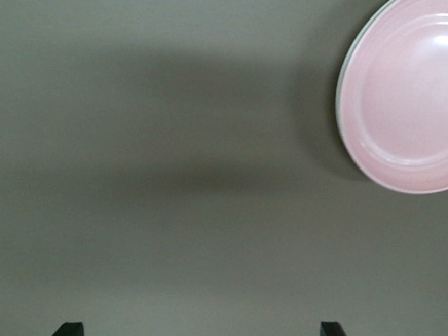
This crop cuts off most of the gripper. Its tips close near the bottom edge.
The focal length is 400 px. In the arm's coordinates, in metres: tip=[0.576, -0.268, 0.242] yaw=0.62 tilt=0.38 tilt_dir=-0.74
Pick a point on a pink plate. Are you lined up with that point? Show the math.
Pink plate: at (441, 85)
Going straight down, the gripper lands at: (194, 132)
Offset right in the image ~ 0.235 m
Offset up in the image ~ 0.038 m
Image right, in the arm's axes = (cos(yaw), sin(yaw)) = (cos(0.62), sin(0.62)) = (0.814, 0.581)
Image up, in the arm's axes = (-sin(yaw), cos(yaw)) = (-0.581, 0.814)
Move = offset right * image right + offset up * image up = 0.235 * (0.814, 0.581) + 0.038 * (-0.581, 0.814) = (0.169, 0.167) m
Goal = tip + move = (0.576, -0.268) + (0.169, 0.167) = (0.745, -0.101) m
Length of the move = sqrt(0.169**2 + 0.167**2) = 0.238 m
Lined up (within 0.02 m)? 0.238 >= 0.02, so no
